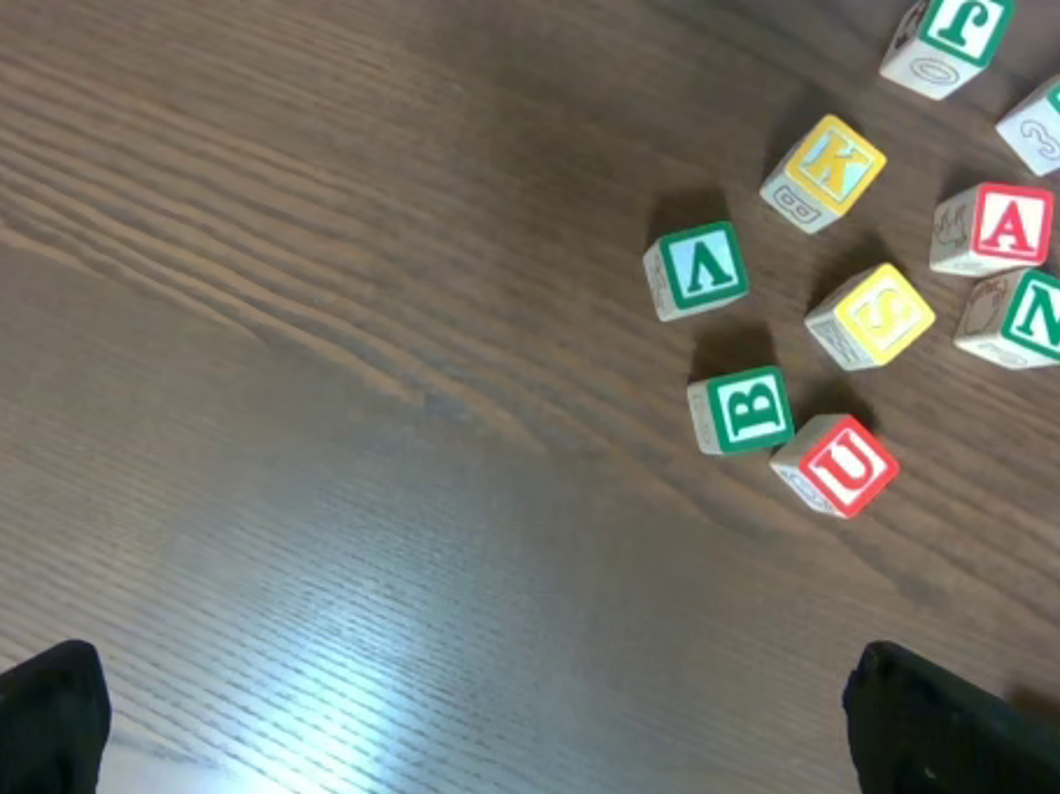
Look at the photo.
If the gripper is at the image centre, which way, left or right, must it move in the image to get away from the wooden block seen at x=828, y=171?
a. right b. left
b

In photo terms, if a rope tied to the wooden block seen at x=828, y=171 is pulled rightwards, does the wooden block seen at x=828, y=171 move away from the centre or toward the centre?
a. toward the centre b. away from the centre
b

